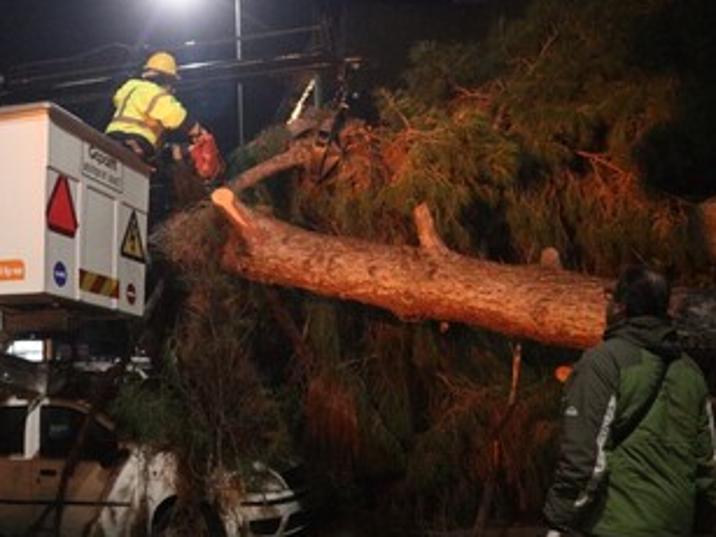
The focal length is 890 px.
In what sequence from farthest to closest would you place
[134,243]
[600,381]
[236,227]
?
[236,227] → [134,243] → [600,381]

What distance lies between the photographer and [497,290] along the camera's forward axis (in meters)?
5.43

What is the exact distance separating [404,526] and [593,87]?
3.55 meters

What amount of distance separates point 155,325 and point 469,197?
2.57 meters

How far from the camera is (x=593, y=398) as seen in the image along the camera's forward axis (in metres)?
2.99

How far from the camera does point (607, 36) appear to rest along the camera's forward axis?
6.49 metres

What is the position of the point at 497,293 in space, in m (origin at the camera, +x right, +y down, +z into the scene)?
(0.83, 0.15, 5.42)

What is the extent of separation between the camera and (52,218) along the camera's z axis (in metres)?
4.33

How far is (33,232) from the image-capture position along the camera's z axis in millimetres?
4271

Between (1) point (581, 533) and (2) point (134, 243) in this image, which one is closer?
(1) point (581, 533)

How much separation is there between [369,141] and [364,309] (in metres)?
1.27

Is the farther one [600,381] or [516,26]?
[516,26]

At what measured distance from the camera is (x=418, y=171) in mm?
6206

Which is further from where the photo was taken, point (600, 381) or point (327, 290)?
point (327, 290)

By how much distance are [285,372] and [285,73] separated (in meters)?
2.80

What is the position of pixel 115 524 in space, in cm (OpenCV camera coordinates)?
(-187, 197, 656)

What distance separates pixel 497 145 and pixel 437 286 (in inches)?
46.4

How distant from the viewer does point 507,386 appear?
619 cm

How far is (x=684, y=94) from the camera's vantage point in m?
6.12

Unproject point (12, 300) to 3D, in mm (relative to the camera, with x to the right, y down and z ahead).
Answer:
(-1803, 160, 4478)

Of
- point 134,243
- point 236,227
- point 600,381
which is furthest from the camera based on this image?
point 236,227

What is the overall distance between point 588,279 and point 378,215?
68.4 inches

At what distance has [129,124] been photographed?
6.04 m
